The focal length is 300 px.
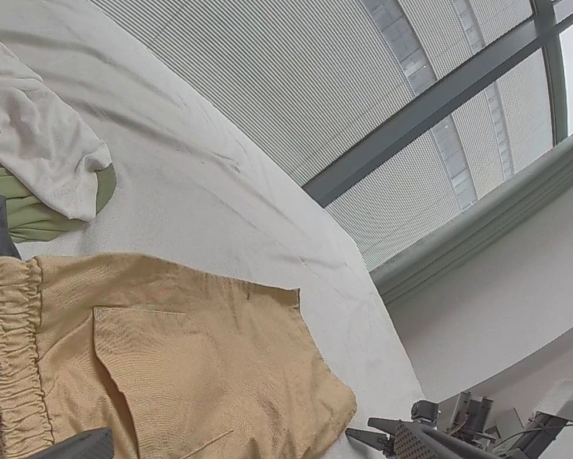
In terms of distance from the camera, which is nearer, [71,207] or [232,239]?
[71,207]

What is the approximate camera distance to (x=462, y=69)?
1368 mm

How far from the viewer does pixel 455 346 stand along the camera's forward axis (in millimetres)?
1769

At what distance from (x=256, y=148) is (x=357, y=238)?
2.892 ft

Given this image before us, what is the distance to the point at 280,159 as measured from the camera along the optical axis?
58.20 inches

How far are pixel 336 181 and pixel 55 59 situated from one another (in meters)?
1.300

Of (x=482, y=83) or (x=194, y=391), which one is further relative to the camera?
(x=482, y=83)

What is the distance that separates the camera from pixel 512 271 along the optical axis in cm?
176.7

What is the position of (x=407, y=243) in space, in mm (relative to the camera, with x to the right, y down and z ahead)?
(776, 76, 1911)

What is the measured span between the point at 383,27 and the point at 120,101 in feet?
3.877

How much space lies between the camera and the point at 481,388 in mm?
1649

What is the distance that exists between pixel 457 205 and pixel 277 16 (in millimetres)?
1452

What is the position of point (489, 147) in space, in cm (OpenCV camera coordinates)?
(115.0, -49.0, 157.8)

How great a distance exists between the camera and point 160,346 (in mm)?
227

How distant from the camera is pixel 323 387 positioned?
0.432 m

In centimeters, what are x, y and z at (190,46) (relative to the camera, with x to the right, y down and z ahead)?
(-33.9, -70.0, 104.4)

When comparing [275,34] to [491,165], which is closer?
[275,34]

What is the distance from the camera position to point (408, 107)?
1459 millimetres

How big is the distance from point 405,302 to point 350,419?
182.5cm

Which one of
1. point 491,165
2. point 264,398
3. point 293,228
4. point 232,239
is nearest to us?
point 264,398

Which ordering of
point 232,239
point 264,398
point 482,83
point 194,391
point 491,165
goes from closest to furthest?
point 194,391, point 264,398, point 232,239, point 482,83, point 491,165

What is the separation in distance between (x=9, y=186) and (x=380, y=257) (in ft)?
6.396

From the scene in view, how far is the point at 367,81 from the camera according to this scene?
4.391 ft
